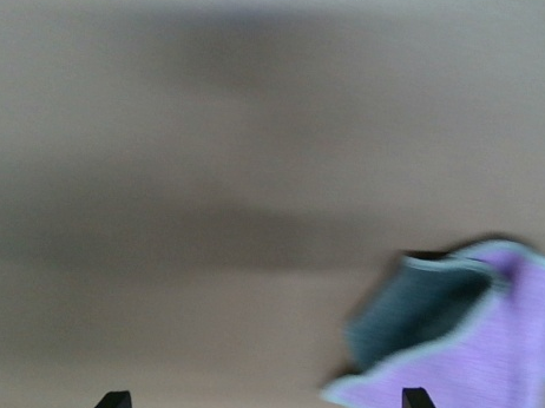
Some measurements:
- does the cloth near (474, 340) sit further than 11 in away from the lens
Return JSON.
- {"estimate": false}
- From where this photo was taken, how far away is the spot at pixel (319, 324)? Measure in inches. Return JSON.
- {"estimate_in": 11.2}
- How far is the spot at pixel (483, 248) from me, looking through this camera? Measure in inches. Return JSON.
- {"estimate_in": 9.7}
